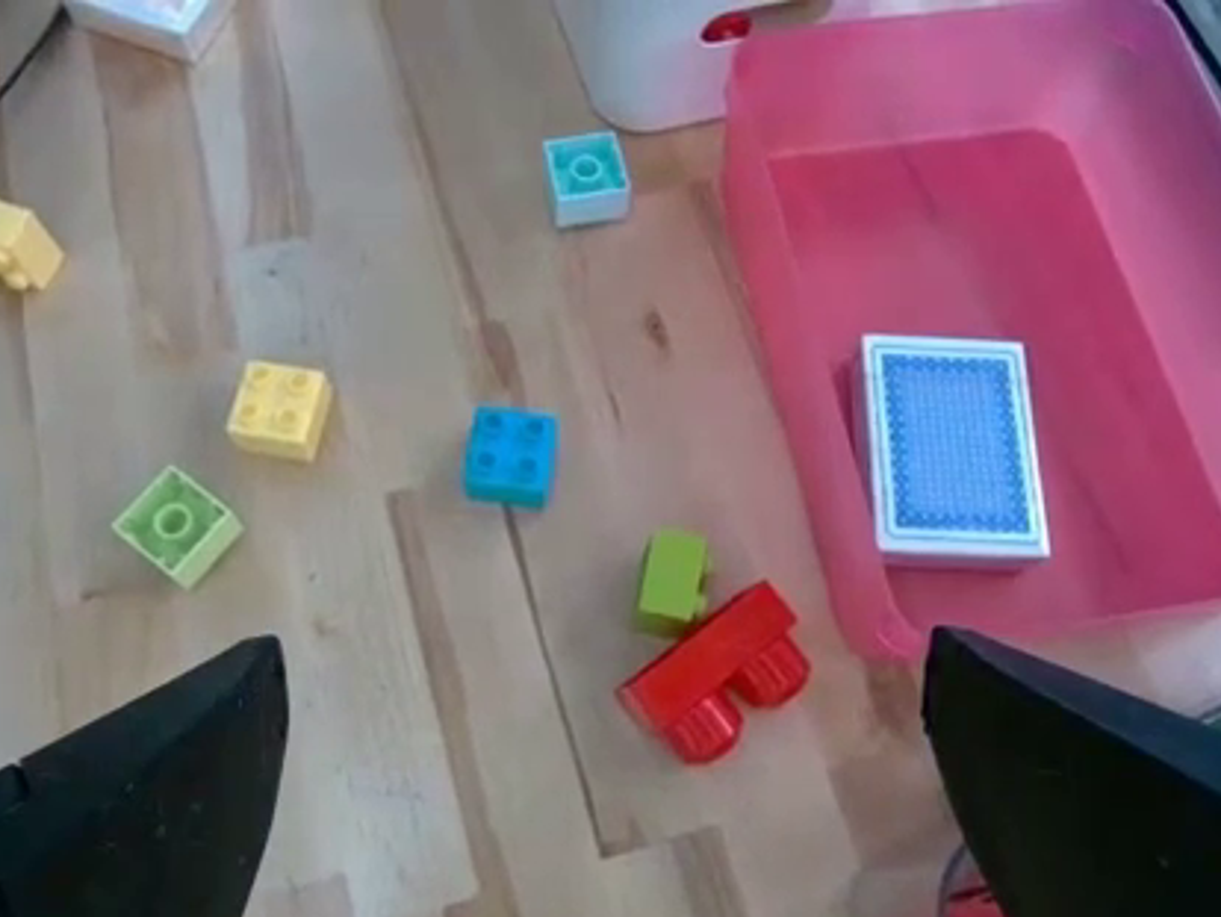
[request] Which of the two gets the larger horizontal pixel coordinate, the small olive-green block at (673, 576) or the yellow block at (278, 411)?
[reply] the small olive-green block
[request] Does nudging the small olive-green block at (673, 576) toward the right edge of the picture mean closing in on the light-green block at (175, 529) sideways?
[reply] no
